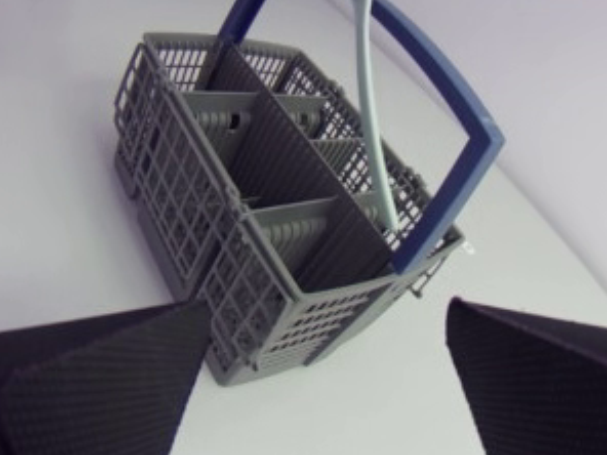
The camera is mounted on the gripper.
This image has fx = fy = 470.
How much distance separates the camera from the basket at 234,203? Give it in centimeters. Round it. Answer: about 22 centimeters
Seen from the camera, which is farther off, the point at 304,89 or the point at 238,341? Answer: the point at 304,89
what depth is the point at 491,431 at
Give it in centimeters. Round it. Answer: about 8 centimeters
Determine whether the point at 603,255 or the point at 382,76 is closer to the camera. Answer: the point at 603,255
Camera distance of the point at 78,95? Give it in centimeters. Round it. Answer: about 40 centimeters
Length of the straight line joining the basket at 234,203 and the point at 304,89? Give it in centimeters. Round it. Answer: about 18 centimeters
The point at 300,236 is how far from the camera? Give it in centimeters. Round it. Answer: about 27 centimeters
